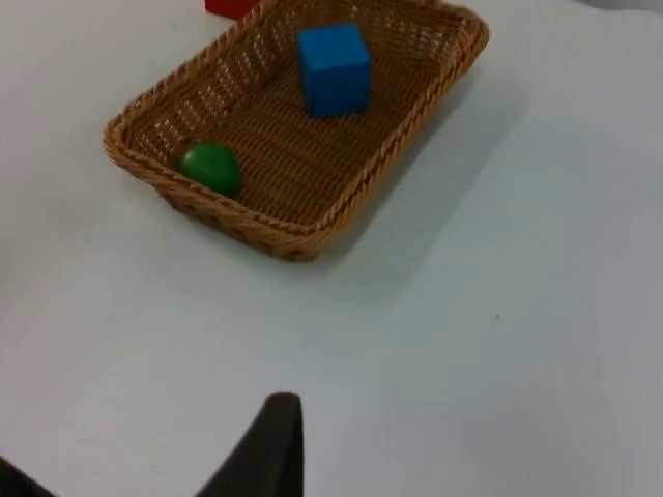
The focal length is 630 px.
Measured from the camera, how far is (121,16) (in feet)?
2.057

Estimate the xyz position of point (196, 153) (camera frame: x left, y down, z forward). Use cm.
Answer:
(9.7, -8.2, 45.9)

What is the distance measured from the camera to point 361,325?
1.428ft

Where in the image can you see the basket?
[311,223]

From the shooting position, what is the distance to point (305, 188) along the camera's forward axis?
1.602 feet

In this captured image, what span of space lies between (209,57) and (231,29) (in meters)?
0.042

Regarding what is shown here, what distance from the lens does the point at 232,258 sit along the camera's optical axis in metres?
0.463

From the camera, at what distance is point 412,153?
53.6cm

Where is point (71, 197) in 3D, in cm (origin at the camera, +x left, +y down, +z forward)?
(19.9, -5.3, 48.9)

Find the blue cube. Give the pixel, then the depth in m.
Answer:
(334,69), 0.496 m

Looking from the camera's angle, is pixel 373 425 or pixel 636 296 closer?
pixel 373 425

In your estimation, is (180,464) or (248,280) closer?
(180,464)

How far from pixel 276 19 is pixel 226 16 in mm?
96

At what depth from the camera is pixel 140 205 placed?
1.600ft

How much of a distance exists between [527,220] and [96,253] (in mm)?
328

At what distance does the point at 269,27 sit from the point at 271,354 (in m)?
0.298

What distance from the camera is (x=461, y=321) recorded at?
0.441m

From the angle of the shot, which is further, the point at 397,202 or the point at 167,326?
the point at 397,202

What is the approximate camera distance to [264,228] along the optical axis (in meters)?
0.402
